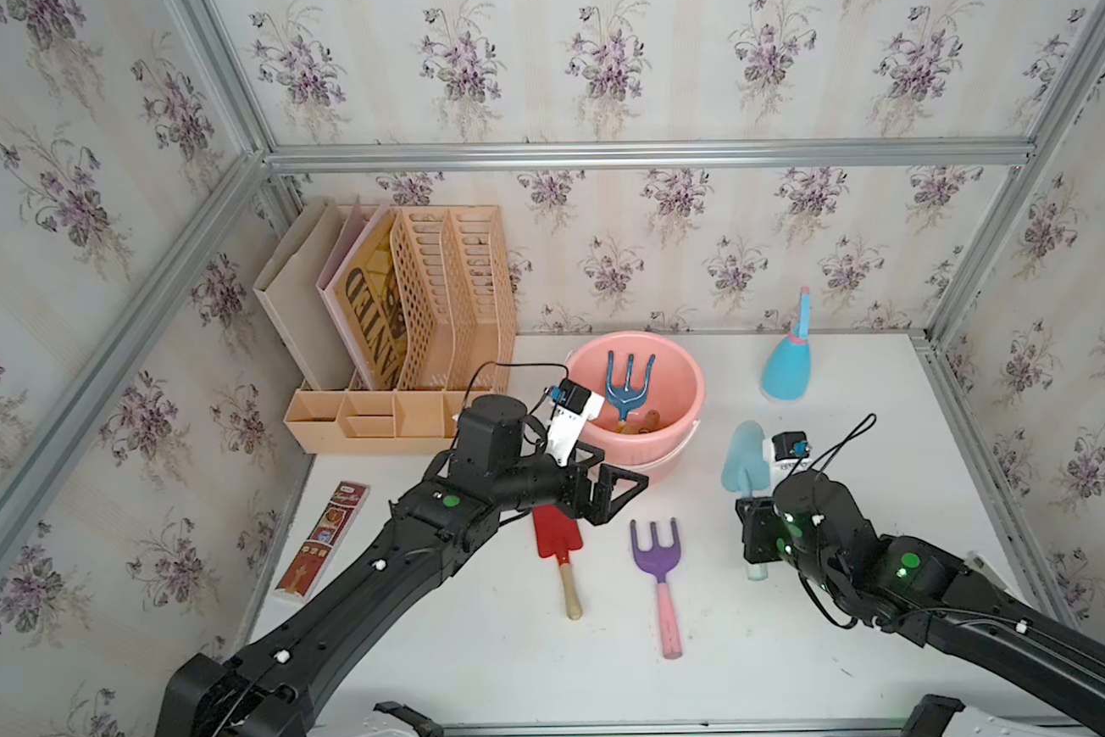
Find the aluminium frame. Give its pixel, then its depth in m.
(989, 444), 1.128 m
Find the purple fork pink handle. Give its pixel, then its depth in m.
(657, 560), 0.915 m
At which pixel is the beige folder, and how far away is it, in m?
(288, 288), 0.869 m
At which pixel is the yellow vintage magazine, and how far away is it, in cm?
(369, 299), 96.9 cm
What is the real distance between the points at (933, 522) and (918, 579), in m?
0.49
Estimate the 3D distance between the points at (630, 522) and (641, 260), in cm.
48.9
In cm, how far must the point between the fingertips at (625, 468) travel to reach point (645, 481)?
5.1
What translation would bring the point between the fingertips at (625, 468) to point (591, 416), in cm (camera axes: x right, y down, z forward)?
-3.9, -6.7, -6.6
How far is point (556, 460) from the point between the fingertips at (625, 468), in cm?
10.8
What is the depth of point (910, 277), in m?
1.20
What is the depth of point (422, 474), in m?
0.62
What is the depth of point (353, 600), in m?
0.48
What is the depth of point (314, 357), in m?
0.96
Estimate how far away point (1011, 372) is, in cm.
108.1
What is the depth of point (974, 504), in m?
1.00
